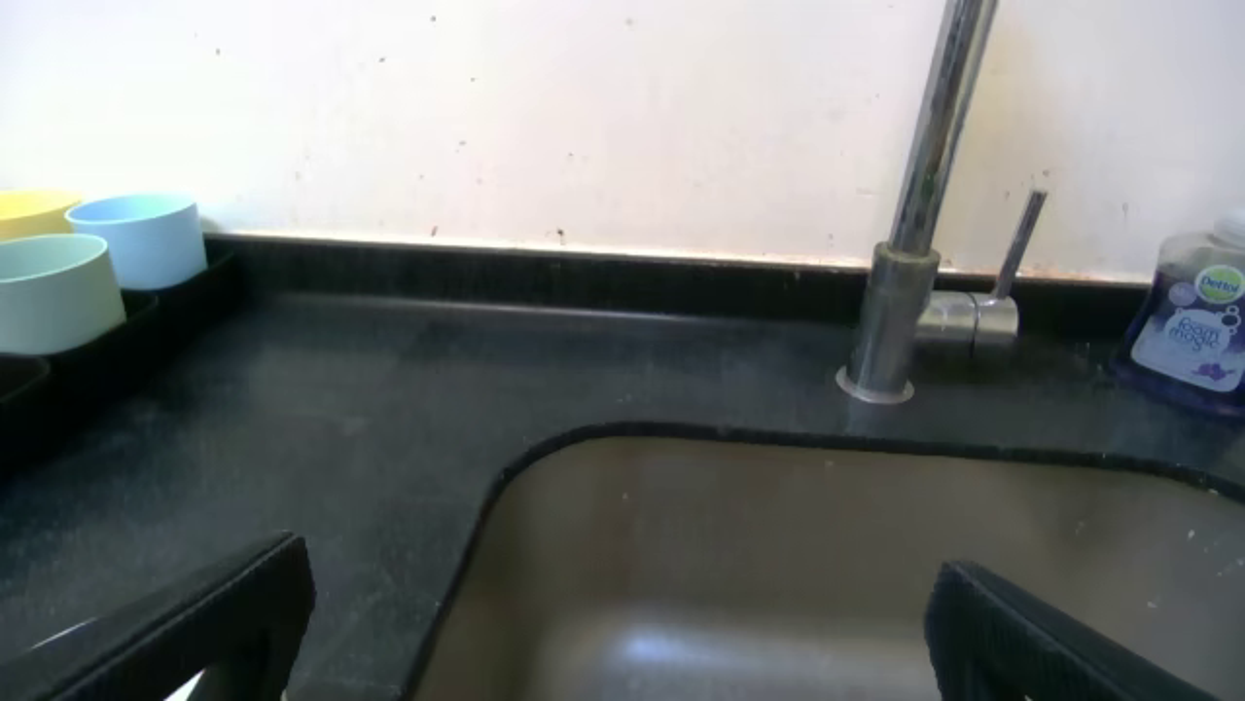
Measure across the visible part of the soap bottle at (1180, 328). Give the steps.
Real size ≈ 10.5 cm
Opposite edges: (1180, 236), (1180, 402)
Apparent size = 402 − 236 = 166 px
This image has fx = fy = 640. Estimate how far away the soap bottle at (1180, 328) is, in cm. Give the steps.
Distance from the camera = focal length × real size / apparent size = 640 × 10.5 / 166 = 40.5 cm
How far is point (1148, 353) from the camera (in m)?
0.416
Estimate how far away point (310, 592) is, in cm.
9.9
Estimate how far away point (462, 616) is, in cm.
26.1
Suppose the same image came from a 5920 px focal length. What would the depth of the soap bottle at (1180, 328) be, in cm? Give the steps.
Distance from the camera = focal length × real size / apparent size = 5920 × 10.5 / 166 = 374.5 cm
